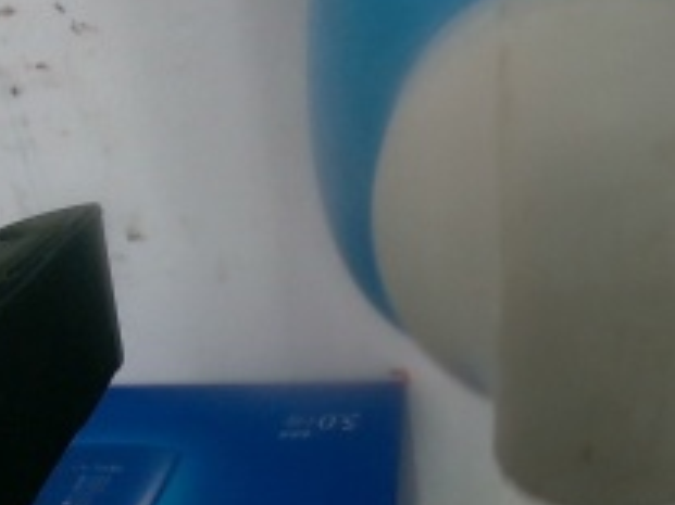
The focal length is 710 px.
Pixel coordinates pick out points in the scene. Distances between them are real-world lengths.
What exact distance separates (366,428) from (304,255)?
7.9 centimetres

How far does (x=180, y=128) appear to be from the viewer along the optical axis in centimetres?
29.4

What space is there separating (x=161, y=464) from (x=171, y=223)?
100 millimetres

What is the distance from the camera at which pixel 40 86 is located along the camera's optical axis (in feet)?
0.962

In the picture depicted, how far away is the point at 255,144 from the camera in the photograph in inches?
11.54

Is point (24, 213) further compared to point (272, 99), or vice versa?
point (24, 213)

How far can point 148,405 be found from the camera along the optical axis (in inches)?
13.40

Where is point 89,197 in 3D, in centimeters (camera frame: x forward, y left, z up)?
(31.4, 10.6, 2.4)

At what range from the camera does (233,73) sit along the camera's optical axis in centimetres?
28.1

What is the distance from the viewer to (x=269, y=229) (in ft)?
1.017

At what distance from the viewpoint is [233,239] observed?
314 millimetres

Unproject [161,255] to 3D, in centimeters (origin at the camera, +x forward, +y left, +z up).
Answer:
(32.3, 7.8, -0.1)

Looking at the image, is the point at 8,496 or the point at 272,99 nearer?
the point at 8,496

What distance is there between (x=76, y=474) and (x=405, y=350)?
0.484 feet

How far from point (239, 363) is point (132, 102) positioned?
0.130m

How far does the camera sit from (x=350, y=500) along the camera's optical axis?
10.75 inches

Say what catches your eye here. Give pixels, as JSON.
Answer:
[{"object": "white cap", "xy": [611, 239]}]

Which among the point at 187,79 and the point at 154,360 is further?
the point at 154,360
